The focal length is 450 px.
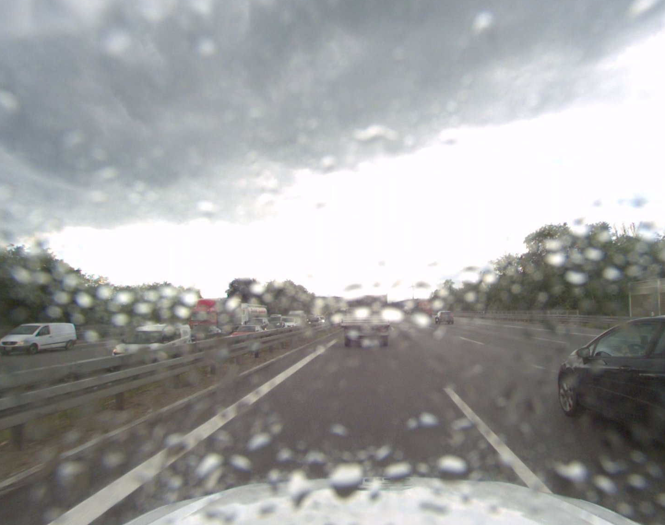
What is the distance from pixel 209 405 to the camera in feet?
24.2

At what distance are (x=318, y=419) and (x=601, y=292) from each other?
75.6 meters

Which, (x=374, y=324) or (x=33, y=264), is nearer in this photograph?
(x=374, y=324)

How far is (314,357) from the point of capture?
1488 centimetres

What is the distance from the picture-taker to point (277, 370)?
1171 cm

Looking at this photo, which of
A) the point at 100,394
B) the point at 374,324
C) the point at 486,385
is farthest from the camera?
the point at 374,324

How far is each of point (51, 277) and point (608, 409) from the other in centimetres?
5647

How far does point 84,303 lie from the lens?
53.3 m

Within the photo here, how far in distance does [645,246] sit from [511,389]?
70890 mm

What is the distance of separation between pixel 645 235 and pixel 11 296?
82.1 metres

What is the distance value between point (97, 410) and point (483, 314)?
7226 centimetres

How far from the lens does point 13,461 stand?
466 centimetres

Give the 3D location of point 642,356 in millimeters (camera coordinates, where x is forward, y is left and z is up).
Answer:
(4087, -3058, -911)

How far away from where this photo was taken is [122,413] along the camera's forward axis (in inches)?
266

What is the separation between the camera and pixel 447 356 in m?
14.2

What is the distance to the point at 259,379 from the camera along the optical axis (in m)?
10.4

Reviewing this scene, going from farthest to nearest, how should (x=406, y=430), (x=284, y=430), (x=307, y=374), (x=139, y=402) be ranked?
1. (x=307, y=374)
2. (x=139, y=402)
3. (x=284, y=430)
4. (x=406, y=430)

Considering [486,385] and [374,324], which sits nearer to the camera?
[486,385]

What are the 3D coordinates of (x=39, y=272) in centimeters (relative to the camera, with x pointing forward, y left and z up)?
(5319, 3246, -130)

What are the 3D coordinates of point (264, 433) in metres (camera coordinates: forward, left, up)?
(5.69, 0.86, -2.19)

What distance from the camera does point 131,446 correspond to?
5.24 m

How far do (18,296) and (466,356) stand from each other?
46599mm
